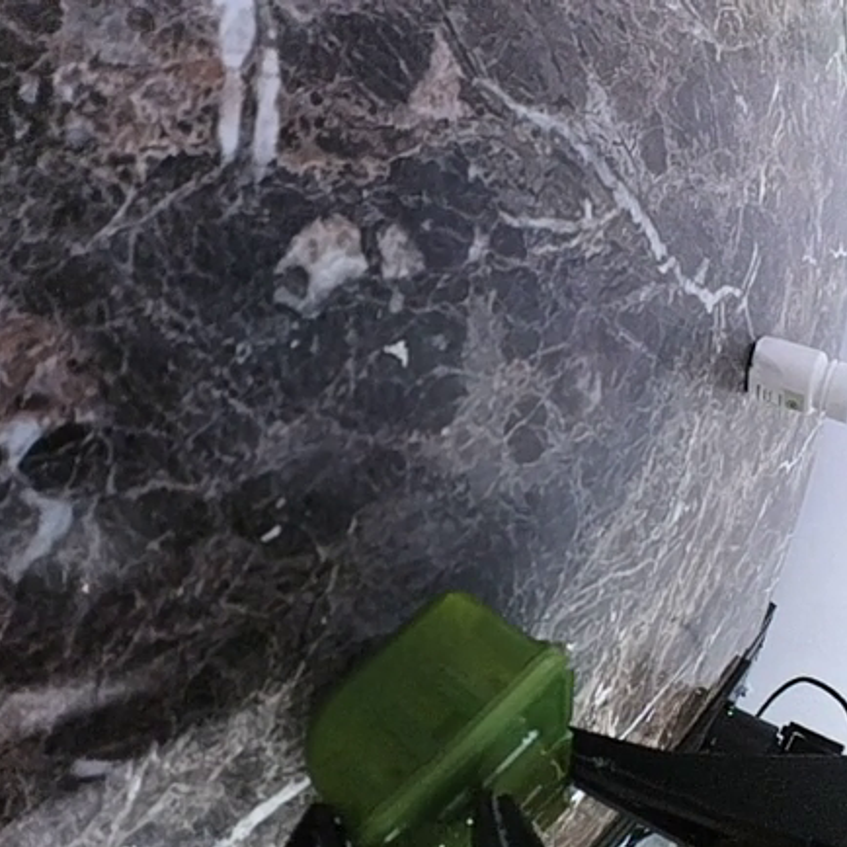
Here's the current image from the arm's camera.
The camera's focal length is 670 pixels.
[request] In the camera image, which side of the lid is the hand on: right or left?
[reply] left
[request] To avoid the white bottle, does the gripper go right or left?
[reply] left
